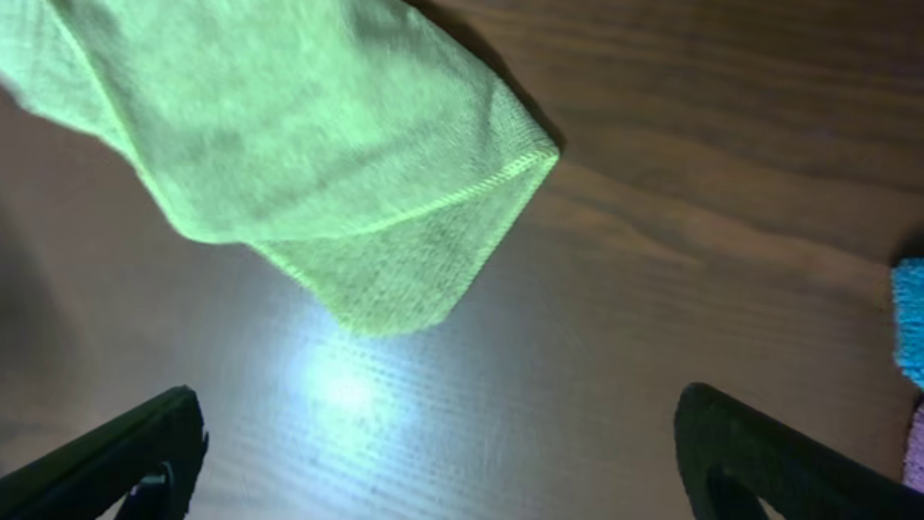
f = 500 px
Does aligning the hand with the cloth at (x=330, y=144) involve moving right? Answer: no
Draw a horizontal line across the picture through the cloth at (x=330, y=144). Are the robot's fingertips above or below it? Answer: below
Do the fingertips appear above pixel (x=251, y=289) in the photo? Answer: no
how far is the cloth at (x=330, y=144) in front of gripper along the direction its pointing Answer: approximately 16 centimeters
